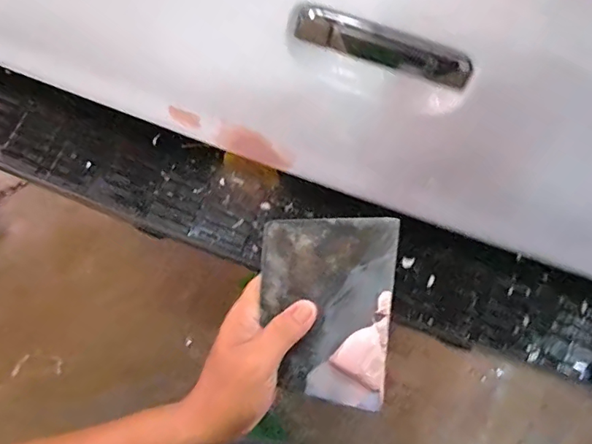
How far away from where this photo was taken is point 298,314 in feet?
1.171

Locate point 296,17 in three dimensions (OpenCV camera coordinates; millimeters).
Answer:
(0, -190, 448)

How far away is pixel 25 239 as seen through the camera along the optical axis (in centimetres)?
161.0

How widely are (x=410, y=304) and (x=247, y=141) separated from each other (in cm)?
36.3

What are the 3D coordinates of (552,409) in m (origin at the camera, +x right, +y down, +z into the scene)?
(0.777, 0.569, 1.501)

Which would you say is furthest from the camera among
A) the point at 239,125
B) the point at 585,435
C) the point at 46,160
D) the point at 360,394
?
the point at 585,435

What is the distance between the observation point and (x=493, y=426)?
1.544m

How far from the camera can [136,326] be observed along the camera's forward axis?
5.166 feet

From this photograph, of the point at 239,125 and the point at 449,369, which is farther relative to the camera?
the point at 449,369

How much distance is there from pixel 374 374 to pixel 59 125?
2.408ft

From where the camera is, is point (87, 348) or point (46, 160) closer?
point (46, 160)

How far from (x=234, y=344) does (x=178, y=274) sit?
4.254 ft

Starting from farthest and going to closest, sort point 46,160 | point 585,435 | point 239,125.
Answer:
point 585,435 → point 46,160 → point 239,125

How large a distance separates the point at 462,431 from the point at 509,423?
5.62 inches

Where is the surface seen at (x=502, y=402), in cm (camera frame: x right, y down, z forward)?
(64.8, 56.6, 154.7)

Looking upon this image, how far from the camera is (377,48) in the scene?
0.454m

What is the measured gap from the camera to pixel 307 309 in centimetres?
35.8

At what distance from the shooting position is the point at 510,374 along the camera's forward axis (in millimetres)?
1534

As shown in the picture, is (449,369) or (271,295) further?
(449,369)

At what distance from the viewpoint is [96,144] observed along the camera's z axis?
0.825 metres

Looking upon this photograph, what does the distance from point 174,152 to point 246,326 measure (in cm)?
54.3

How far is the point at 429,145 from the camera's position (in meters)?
0.763

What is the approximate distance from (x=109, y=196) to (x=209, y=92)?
25.9cm
